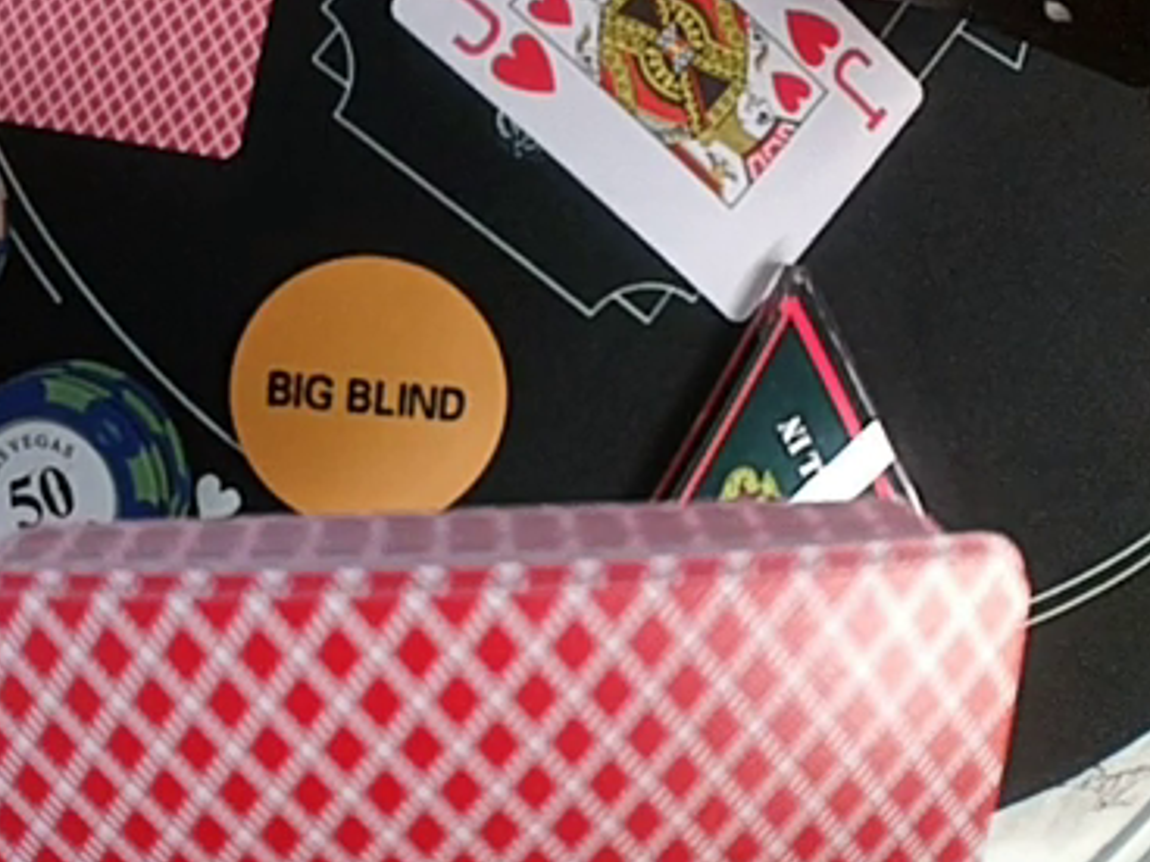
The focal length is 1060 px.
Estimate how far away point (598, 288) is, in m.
0.191
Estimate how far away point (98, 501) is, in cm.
16.5
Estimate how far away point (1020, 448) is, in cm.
20.4
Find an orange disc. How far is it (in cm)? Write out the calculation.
Pixel: (370, 388)
Endpoints: (232, 385), (507, 385)
Apparent size = 507 − 232 = 275 px
Real size ≈ 4.9 cm
Distance from the camera = focal length × real size / apparent size = 1060 × 4.9 / 275 = 18.9 cm
